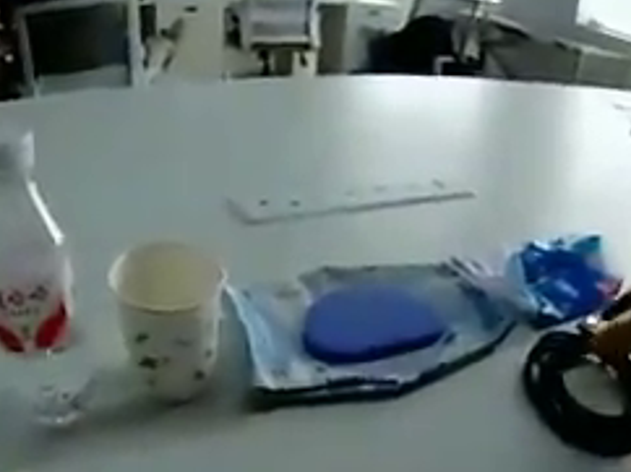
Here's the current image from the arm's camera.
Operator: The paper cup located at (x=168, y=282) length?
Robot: Around 0.10 m.
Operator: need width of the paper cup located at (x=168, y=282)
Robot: Around 0.06 m.
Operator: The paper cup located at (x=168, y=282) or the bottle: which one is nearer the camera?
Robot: The bottle.
